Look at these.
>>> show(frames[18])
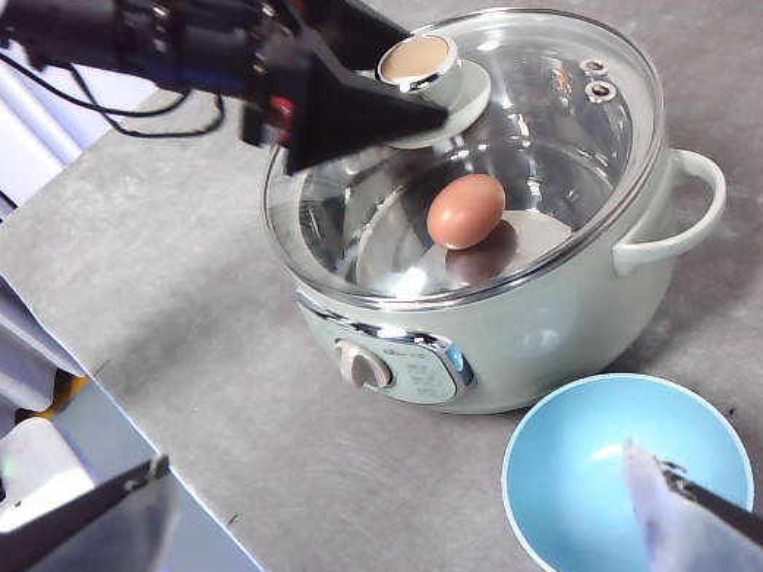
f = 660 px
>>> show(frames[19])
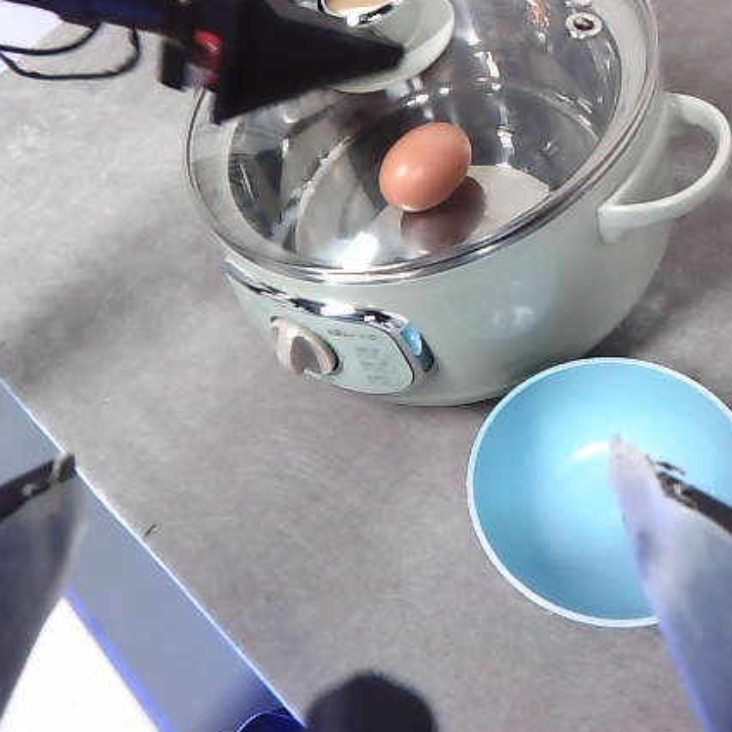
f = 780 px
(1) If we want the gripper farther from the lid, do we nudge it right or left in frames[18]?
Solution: left
